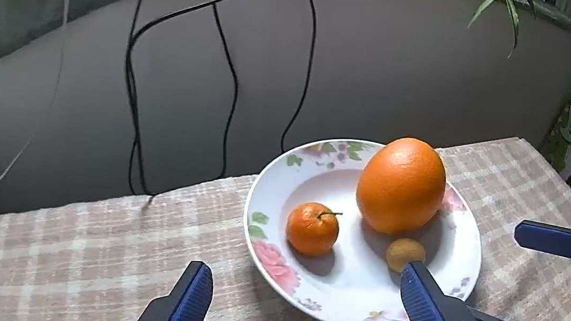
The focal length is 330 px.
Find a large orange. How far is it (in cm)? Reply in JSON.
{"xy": [403, 180], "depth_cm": 21.9}
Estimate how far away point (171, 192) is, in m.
0.27
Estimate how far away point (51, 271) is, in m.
0.19
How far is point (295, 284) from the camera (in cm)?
19.3
